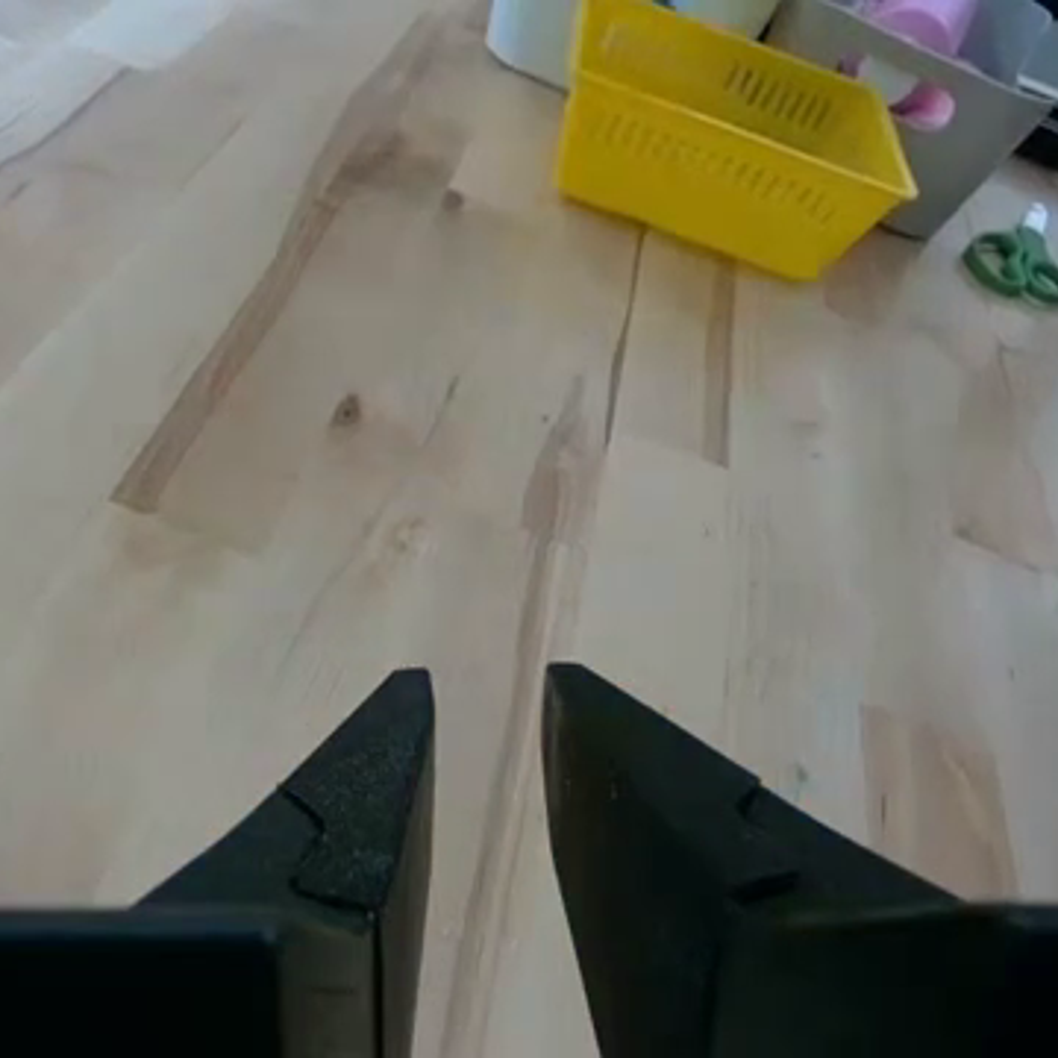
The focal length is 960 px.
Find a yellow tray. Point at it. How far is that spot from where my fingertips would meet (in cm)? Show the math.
Where the fingertips would meet: at (490, 705), depth ~ 11.0 cm
Yellow tray: at (730, 145), depth ~ 38.1 cm
Ahead = object depth - fingertip depth = 38.1 - 11.0 = 27.1 cm
Right of the fingertips ~ 12.2 cm
Down from the fingertips ~ -17.8 cm
Distance = sqrt(ahead**2 + right**2 + down**2) = sqrt(27.1**2 + 12.2**2 + (-17.8)**2) = 34.6 cm
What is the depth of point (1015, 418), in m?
0.404
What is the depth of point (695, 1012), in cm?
6.4
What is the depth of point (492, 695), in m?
0.244
